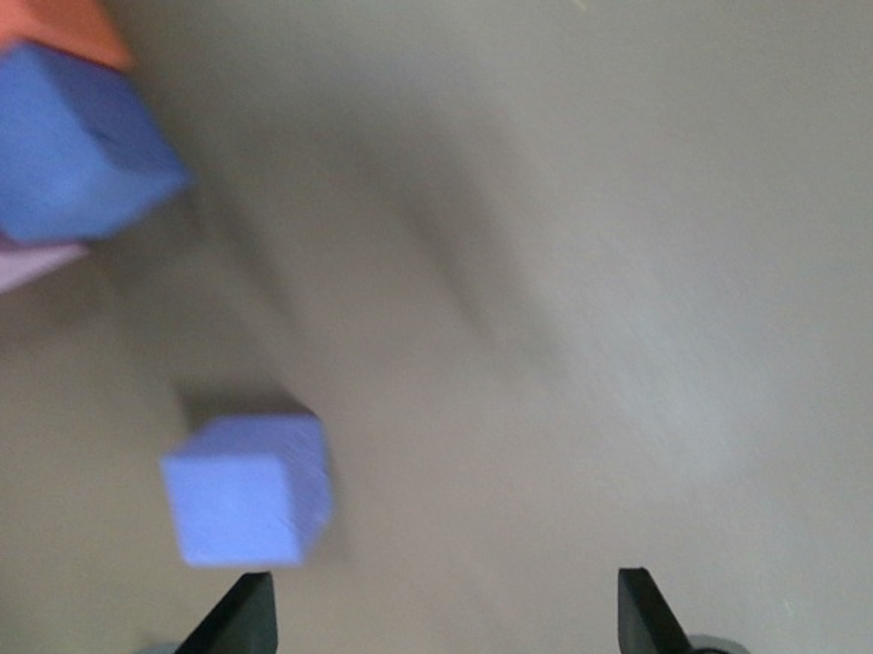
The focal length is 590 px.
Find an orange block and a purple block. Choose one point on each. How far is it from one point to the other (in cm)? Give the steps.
Orange block: at (71, 26), depth ~ 26.3 cm
Purple block: at (249, 496), depth ~ 28.2 cm
Gap in the image plane ~ 23.0 cm
Depth gap = 28.2 - 26.3 = 1.9 cm
Distance = sqrt(gap in the image plane**2 + depth gap**2) = sqrt(23.0**2 + 1.9**2) = 23.1 cm
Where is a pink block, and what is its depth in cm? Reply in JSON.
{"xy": [21, 264], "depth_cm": 29.0}
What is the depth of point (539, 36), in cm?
27.8
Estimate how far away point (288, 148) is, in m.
0.297
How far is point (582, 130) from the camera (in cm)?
28.8
